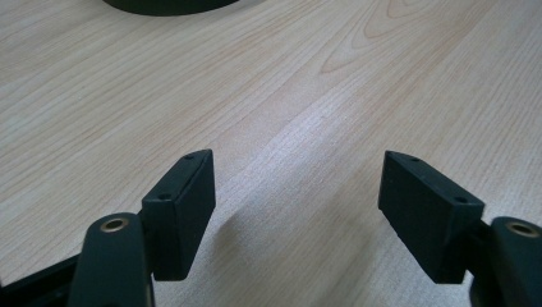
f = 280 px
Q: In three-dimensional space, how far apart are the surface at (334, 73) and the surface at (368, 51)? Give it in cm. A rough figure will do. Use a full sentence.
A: The distance from the surface at (334, 73) to the surface at (368, 51) is 3cm.
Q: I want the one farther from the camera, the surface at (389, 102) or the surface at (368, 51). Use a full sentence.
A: Of the surface at (389, 102) and the surface at (368, 51), the camera is farther from the surface at (368, 51).
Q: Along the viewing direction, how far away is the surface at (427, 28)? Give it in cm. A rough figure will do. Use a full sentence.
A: Relative to the camera, the surface at (427, 28) sits at a depth of 18cm.
